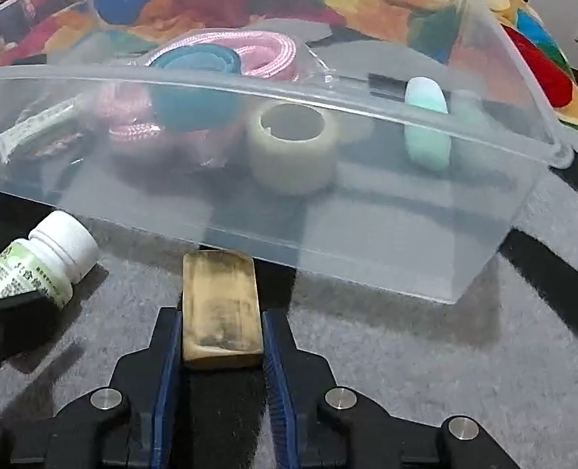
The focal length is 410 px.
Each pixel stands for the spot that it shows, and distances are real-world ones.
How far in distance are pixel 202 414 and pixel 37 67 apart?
0.390 feet

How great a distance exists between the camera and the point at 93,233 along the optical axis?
15.2 centimetres

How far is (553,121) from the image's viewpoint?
91mm

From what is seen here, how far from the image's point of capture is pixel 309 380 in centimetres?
9.0

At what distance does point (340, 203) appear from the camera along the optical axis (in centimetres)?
11.4

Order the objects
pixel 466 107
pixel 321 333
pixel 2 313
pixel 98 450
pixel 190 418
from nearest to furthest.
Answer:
pixel 98 450 < pixel 2 313 < pixel 190 418 < pixel 321 333 < pixel 466 107

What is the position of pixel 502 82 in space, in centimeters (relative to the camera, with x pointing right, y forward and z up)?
(8.1, 12.8, 5.4)

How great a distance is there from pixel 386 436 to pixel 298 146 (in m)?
0.071

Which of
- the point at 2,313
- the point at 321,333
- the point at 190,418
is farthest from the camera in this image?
the point at 321,333

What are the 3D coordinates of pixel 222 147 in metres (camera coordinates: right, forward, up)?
(-0.018, 0.108, 0.024)

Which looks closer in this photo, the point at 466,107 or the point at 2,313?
the point at 2,313

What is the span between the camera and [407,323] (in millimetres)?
133

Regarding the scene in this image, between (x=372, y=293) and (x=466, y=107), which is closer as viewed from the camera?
(x=372, y=293)

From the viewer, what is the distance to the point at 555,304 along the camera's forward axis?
137 millimetres

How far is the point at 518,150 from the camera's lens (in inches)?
3.32

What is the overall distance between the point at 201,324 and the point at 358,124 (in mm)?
72

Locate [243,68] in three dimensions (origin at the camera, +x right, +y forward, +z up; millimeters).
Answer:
(-22, 204, 89)

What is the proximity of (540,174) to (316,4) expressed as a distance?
172 mm

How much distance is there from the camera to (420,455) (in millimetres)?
70

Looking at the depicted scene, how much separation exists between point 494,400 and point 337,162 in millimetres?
93

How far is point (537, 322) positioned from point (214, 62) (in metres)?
0.164

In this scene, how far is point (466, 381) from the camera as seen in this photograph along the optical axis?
119mm
